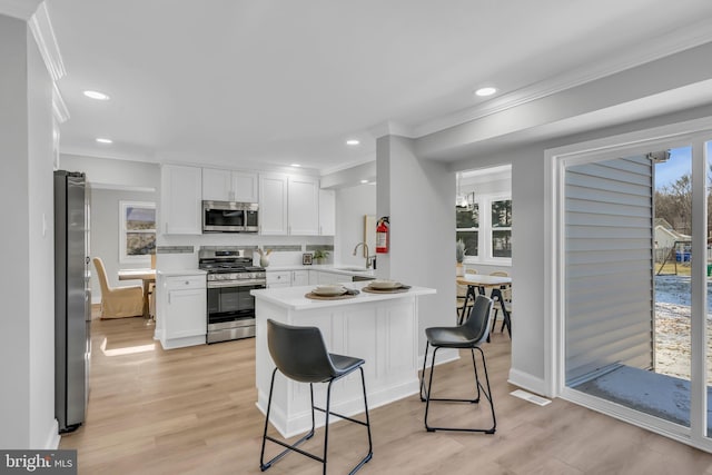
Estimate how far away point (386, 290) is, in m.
2.99
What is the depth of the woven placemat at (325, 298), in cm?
268.4
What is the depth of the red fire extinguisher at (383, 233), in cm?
372.7
